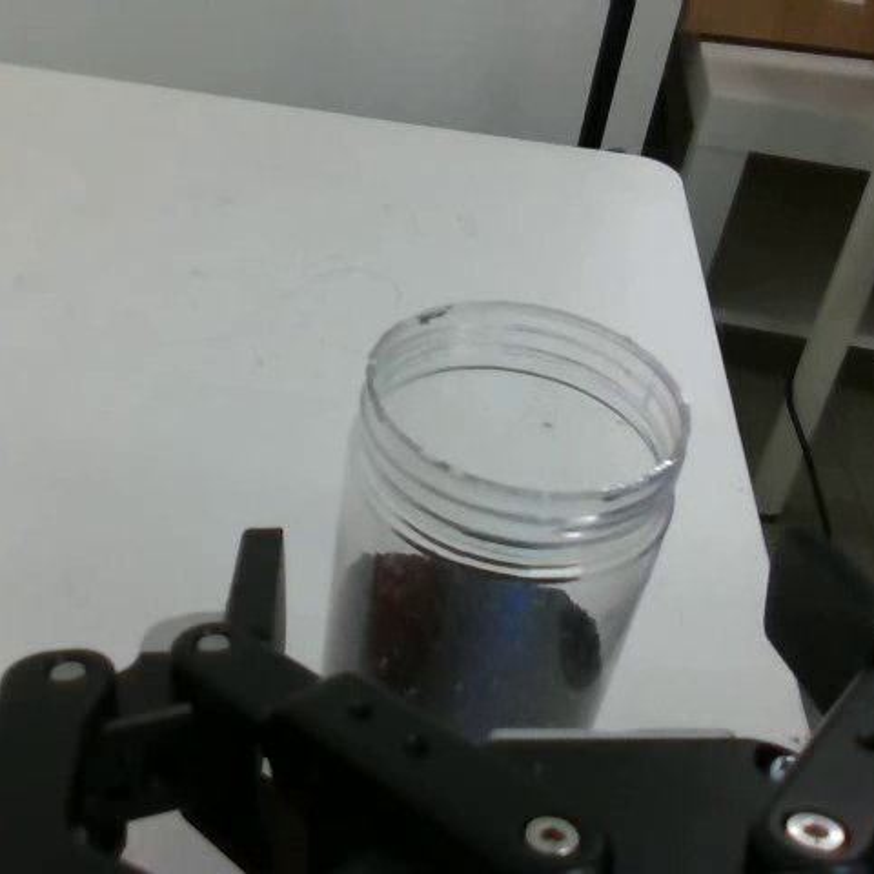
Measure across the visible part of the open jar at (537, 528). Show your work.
Real span ≈ 6.0 cm
Edges: (344, 484), (656, 556)
Apparent span = √((656 - 344)² + (556 - 484)²) = 320 px
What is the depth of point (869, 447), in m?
1.39
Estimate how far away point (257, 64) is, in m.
1.13
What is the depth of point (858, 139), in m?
1.08
